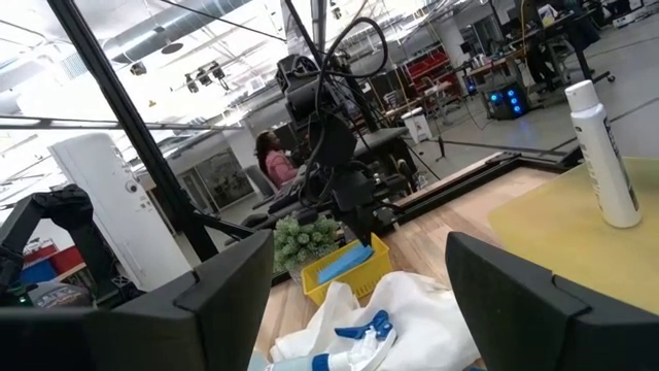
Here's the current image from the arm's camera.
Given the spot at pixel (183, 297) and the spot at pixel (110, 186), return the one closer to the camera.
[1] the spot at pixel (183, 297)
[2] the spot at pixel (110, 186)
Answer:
1
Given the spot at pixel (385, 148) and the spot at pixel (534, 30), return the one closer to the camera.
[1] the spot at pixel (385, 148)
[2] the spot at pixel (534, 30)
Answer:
1
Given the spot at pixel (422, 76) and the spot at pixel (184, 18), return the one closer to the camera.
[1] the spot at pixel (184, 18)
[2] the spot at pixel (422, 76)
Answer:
1
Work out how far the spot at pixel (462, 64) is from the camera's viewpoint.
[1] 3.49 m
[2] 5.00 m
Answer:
2
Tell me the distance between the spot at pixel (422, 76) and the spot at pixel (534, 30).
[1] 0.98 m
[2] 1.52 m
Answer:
2
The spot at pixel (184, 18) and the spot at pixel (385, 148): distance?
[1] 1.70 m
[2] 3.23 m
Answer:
2
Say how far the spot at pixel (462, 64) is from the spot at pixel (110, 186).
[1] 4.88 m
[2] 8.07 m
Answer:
1
